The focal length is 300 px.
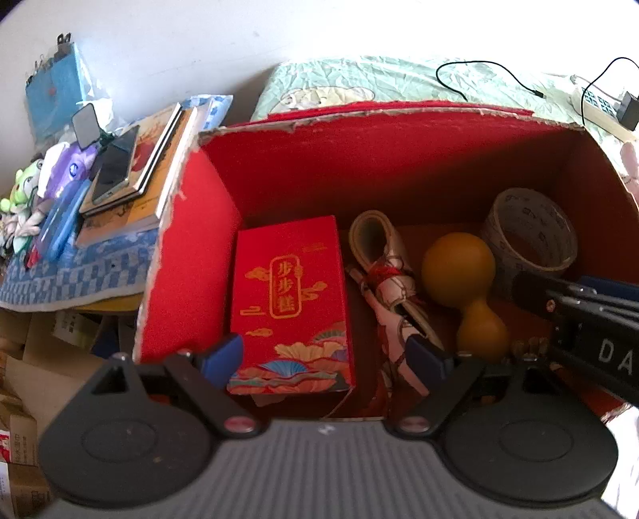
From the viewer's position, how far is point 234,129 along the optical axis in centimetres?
16.7

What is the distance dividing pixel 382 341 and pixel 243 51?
57.0cm

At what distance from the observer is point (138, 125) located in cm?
39.9

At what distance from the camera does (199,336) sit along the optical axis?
0.161m

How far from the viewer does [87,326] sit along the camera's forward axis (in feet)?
2.883

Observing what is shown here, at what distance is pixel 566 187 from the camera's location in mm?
187

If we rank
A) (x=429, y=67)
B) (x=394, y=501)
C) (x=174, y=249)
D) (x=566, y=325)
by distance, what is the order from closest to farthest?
(x=394, y=501) < (x=566, y=325) < (x=174, y=249) < (x=429, y=67)

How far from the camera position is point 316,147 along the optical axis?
186mm

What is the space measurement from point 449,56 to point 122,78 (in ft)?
2.277

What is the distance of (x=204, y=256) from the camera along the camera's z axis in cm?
17.7

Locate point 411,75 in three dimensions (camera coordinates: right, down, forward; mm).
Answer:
(136, -315, 409)

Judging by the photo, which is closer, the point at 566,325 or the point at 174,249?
the point at 566,325

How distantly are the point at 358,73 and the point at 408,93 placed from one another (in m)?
0.103

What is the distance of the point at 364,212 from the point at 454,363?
163mm

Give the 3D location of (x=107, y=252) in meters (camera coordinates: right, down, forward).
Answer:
(-0.296, -0.015, 0.316)

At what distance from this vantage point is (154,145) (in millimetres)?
363

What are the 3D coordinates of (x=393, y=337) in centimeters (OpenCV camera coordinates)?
(4.0, 4.5, 17.9)

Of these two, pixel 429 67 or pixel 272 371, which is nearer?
pixel 272 371

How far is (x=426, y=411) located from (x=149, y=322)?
0.384ft

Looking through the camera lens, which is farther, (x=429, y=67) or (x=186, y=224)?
(x=429, y=67)

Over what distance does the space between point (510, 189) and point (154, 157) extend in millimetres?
440

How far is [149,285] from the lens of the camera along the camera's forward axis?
4.74 inches

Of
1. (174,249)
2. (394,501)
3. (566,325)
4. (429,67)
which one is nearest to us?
(394,501)
